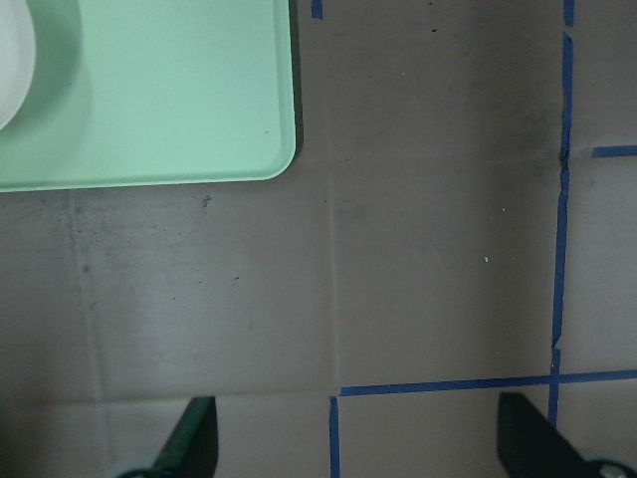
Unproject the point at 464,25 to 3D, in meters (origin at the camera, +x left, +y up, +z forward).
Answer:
(-0.134, 0.200, 0.428)

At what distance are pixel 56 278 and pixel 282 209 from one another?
23.5cm

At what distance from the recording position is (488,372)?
0.493 metres

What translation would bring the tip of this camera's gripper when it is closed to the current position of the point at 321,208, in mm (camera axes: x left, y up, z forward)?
(10, 89, 294)

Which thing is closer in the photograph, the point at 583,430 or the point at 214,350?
the point at 214,350

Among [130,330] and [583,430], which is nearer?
[130,330]

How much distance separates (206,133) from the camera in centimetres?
43.7

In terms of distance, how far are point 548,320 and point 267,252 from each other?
0.302 metres

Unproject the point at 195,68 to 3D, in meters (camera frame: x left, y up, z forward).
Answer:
(0.115, 0.159, 0.426)

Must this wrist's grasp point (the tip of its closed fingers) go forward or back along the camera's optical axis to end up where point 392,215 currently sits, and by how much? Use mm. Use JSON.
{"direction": "forward", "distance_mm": 298}

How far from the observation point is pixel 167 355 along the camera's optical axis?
476 millimetres

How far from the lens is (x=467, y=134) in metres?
0.446

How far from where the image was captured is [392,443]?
0.504 metres

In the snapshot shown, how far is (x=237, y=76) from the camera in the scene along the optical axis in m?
0.429

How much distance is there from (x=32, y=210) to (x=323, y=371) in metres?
0.330

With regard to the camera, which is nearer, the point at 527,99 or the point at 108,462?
the point at 527,99

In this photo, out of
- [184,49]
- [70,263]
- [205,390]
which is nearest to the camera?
[184,49]

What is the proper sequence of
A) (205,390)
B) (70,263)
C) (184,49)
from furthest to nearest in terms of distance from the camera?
(205,390)
(70,263)
(184,49)

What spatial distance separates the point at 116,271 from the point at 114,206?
65 millimetres

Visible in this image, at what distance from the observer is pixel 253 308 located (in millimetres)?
471

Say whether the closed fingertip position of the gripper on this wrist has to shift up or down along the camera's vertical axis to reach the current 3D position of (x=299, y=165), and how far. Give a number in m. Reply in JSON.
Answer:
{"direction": "up", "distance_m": 0.130}

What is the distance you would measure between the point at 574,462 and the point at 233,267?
38.3 centimetres

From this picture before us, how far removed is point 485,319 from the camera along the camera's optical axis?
481 mm

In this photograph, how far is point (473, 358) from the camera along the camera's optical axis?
1.604 feet

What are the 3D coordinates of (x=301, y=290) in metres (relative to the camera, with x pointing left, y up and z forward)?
(0.019, -0.050, 0.469)

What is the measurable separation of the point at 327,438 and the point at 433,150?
1.057 feet

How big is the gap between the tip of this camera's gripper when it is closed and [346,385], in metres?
0.343
